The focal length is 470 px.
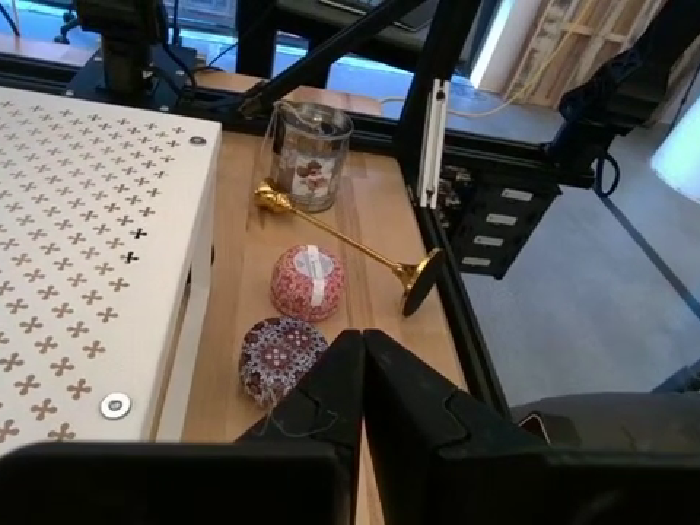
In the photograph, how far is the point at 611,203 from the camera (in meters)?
2.644

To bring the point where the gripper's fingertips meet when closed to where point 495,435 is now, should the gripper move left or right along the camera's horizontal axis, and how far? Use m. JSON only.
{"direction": "right", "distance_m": 0.017}

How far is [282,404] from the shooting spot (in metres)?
0.069

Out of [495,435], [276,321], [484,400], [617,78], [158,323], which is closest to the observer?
[495,435]

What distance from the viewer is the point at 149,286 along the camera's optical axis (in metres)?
0.188

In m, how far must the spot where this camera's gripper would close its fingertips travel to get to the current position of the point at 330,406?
0.042

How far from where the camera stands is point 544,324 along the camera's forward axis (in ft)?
5.792

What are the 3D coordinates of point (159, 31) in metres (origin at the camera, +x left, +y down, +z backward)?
(0.213, -0.259, -0.512)

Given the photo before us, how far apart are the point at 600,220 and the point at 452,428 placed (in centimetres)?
271.3

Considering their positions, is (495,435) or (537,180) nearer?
(495,435)

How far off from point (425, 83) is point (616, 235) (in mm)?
2184

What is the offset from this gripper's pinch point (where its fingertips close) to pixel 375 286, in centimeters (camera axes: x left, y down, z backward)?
(-2.2, 0.3, -34.5)

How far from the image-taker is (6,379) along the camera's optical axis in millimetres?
146

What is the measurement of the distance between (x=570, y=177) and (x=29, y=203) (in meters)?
0.688

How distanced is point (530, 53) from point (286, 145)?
333.3 cm

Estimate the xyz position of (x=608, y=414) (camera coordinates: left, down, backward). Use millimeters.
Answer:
(-349, 207, -660)

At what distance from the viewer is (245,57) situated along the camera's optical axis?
93.4cm

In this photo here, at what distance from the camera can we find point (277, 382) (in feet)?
1.009

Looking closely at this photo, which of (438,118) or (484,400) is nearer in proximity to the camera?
(484,400)

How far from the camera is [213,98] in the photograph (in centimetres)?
61.2

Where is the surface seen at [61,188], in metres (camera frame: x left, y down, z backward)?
(0.139, -0.036, -0.217)

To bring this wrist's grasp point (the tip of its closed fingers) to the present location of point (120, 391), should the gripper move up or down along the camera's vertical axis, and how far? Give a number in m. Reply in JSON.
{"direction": "down", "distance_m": 0.023}

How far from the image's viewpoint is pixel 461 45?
0.559 meters

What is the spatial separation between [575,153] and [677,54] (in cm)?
15.3

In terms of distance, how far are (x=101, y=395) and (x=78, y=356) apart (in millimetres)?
19

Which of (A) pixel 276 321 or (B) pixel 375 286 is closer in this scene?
(A) pixel 276 321

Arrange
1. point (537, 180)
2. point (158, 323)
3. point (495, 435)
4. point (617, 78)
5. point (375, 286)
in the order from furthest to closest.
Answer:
point (537, 180) > point (617, 78) > point (375, 286) > point (158, 323) > point (495, 435)
